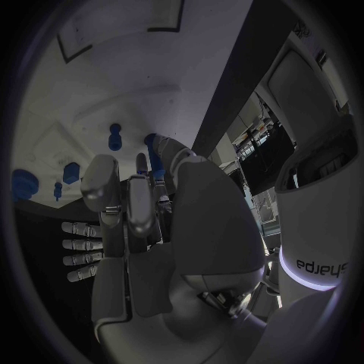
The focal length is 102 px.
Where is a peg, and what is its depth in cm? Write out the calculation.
Pixel: (115, 136)
Edge pixels: (115, 123), (115, 151)
Size in the image = 151 − 123 = 28 px
True size ≈ 2.4 cm
Distance from the camera = focal length × true size / size in the image = 102 × 2.4 / 28 = 8.7 cm
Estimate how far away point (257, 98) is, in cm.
63.3
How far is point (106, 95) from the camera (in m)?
0.06
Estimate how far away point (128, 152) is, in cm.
13.5
